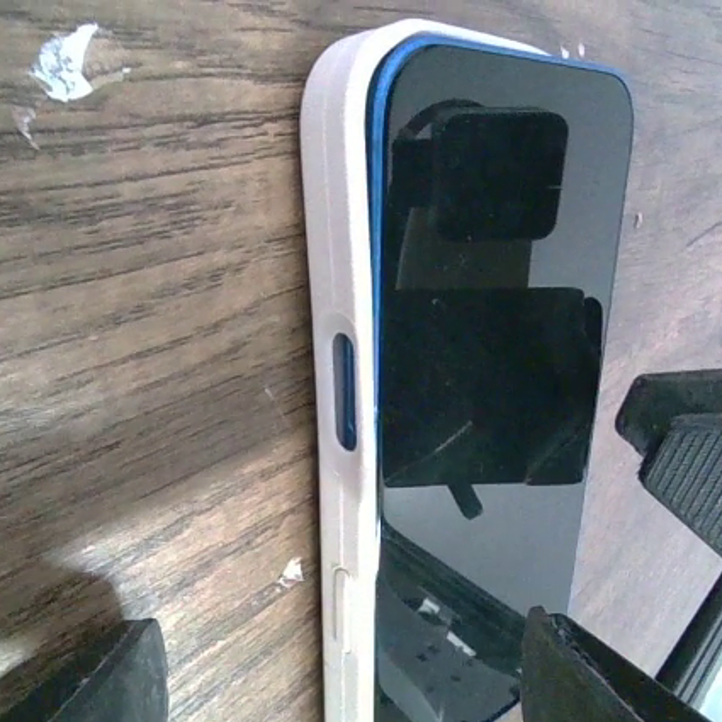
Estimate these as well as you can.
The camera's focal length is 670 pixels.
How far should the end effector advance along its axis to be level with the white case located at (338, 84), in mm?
about 29 millimeters
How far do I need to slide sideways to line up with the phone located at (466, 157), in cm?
right 2.0 centimeters
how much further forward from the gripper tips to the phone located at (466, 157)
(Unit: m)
about 0.042 meters
